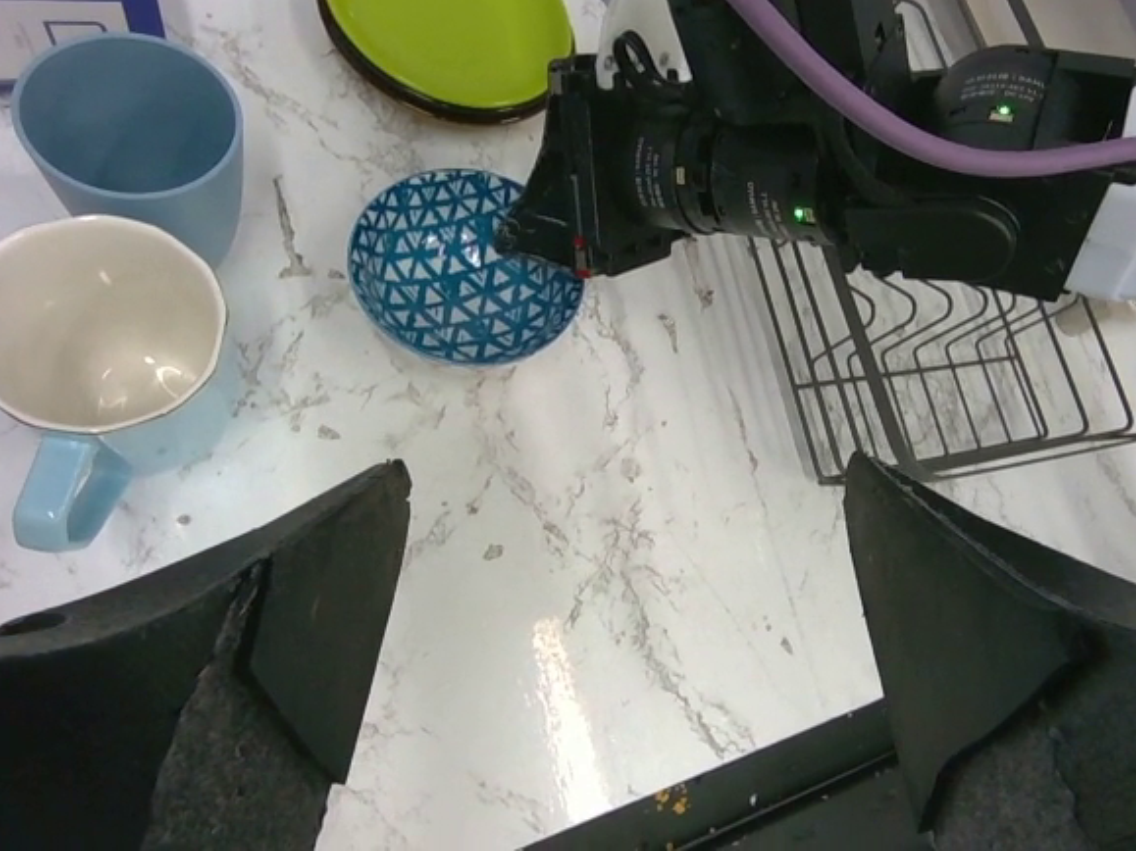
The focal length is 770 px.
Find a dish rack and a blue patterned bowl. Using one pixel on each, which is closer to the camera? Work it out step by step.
Dish rack: at (976, 381), depth ≈ 57.9 cm
Blue patterned bowl: at (462, 265), depth ≈ 41.4 cm
Compare the depths: 41.4 < 57.9
Answer: blue patterned bowl
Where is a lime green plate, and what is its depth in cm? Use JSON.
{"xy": [436, 4], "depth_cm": 47.3}
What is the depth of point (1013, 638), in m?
0.083
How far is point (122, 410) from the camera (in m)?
0.355
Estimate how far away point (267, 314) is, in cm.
40.0
